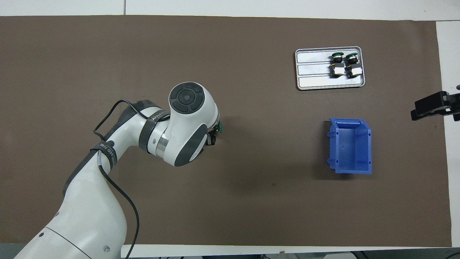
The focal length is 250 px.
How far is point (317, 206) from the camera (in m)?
0.834
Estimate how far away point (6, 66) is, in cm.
87.9
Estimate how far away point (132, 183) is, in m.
0.838
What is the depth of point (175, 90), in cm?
48.0
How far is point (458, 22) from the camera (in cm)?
88.4
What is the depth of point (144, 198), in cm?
83.2
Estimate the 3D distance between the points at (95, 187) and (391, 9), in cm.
108.1
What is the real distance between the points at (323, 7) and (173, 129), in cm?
75.0
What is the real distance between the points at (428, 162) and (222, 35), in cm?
84.0
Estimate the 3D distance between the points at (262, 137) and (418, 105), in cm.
46.1
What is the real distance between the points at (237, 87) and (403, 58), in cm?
60.1
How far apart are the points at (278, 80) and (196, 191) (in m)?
0.483
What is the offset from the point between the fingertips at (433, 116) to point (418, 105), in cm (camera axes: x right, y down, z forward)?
-7.0, -1.7, -5.0
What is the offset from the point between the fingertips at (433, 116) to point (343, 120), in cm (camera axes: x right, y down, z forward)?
-4.6, -0.2, 31.5
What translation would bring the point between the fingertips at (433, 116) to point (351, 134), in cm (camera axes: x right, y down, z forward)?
-0.8, 4.6, 33.2
